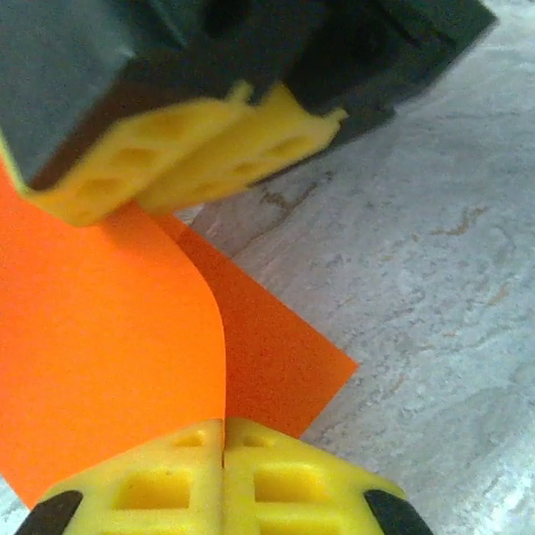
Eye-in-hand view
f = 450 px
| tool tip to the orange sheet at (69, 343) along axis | 4 centimeters. |
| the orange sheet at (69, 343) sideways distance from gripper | Left 5 centimeters. |
